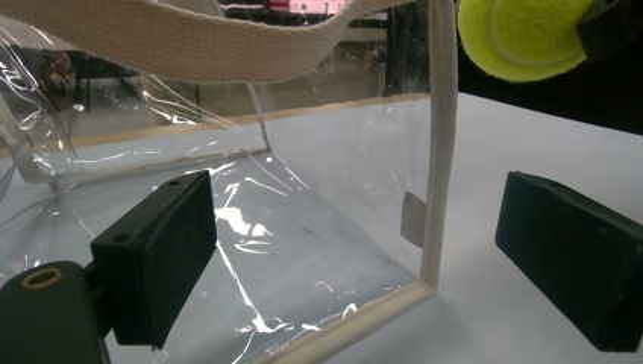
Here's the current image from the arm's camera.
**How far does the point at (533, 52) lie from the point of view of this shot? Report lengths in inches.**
5.4

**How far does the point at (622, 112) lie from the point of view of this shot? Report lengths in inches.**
30.8

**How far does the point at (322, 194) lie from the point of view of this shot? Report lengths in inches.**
11.9

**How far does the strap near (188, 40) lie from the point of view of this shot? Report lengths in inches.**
3.4

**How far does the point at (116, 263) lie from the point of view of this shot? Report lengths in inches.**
2.5

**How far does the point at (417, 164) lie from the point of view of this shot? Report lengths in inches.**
7.1

